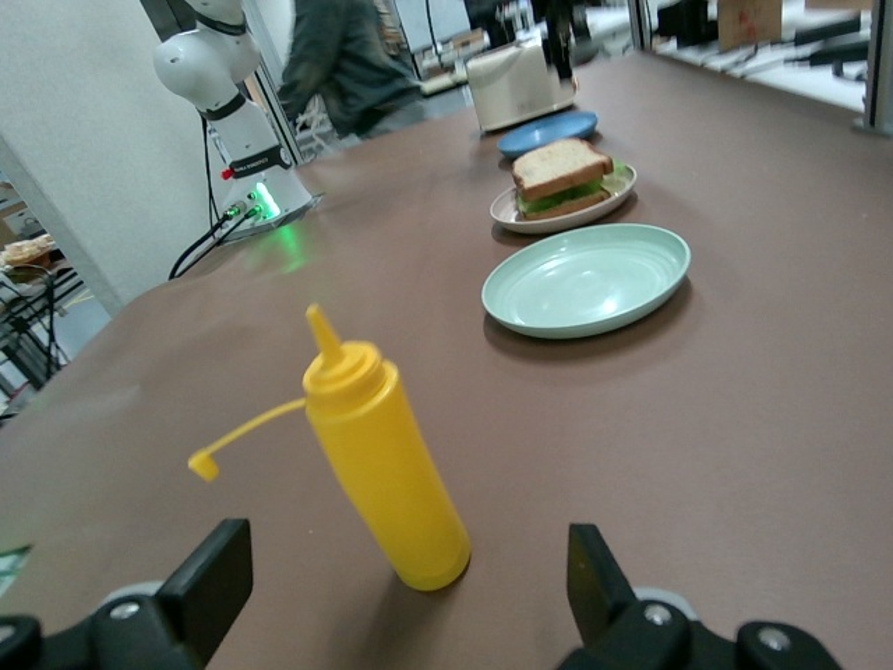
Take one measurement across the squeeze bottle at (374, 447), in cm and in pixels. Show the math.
Real size ≈ 4.4 cm
Endpoints: (331, 466), (417, 429)
Size in pixels = sqrt((417 - 331)^2 + (466 - 429)^2) = 94 px
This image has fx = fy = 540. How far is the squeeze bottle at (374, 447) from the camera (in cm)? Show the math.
Depth = focal length * real size / size in pixels = 540 * 4.4 / 94 = 25.3 cm
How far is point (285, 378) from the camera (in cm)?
58.2
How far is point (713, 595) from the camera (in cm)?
25.8
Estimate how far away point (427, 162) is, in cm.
122.9
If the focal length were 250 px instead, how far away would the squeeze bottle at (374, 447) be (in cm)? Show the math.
Depth = focal length * real size / size in pixels = 250 * 4.4 / 94 = 11.7 cm
